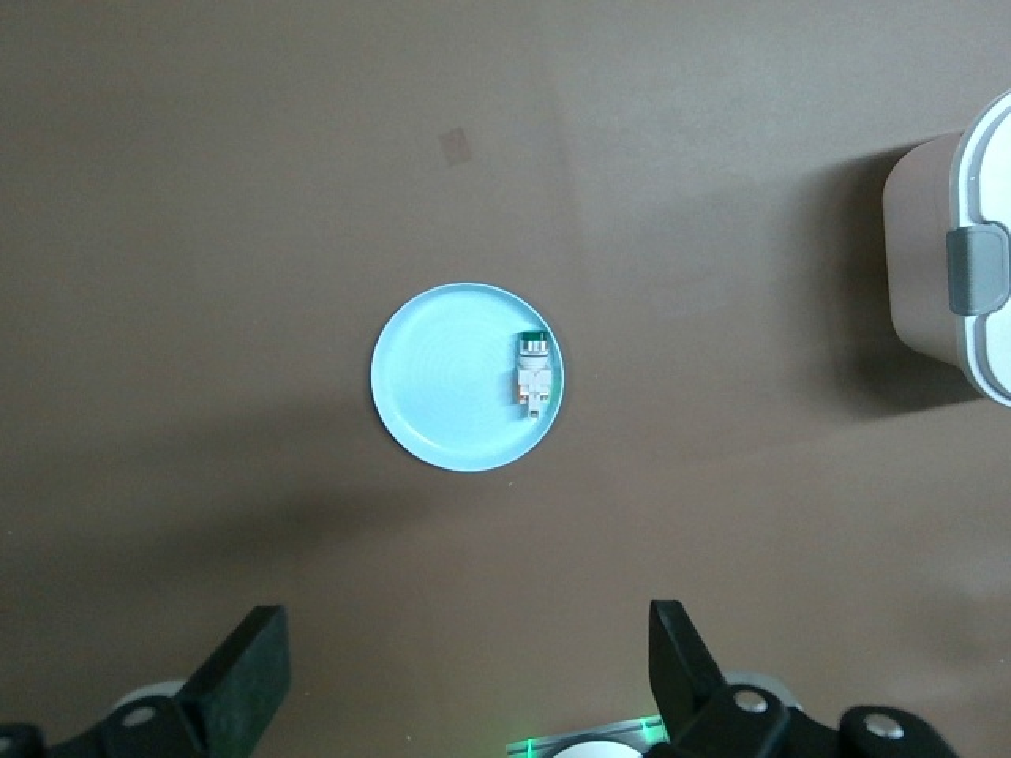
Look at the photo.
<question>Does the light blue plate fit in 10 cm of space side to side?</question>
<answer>No</answer>
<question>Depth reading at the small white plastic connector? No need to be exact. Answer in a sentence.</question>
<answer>The small white plastic connector sits 57 cm from the camera.</answer>
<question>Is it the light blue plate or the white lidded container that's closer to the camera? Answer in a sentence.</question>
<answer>Of the light blue plate and the white lidded container, the camera is closer to the white lidded container.</answer>
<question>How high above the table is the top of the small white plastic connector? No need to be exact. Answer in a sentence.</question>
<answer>The top of the small white plastic connector is 4 cm above the table.</answer>
